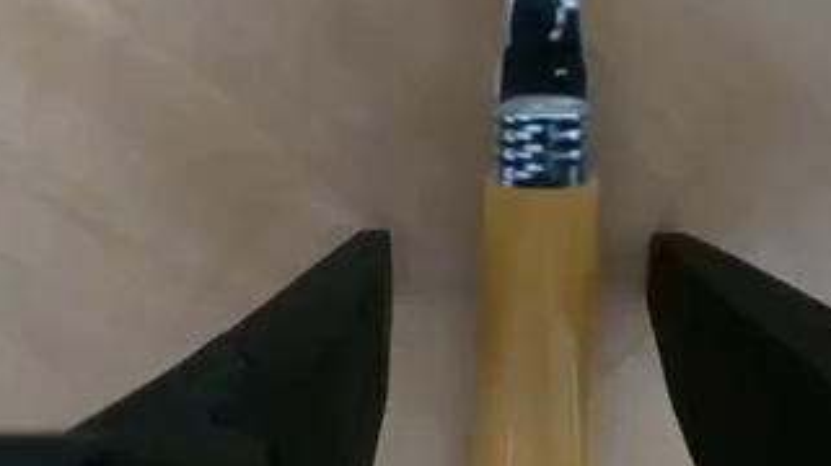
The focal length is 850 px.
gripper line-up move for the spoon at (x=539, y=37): right 0.1 centimeters and up 3.2 centimeters
